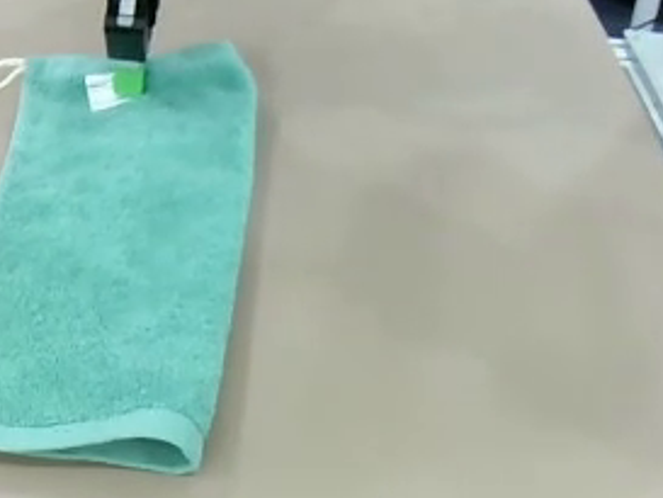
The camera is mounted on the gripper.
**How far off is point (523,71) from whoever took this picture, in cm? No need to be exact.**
72 centimeters

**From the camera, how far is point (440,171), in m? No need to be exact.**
0.62 meters

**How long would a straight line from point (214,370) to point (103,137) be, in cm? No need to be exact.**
23 centimeters

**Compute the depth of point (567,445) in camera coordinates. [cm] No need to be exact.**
47 centimeters

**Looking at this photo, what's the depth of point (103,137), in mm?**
617 millimeters

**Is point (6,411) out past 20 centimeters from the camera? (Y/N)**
Y

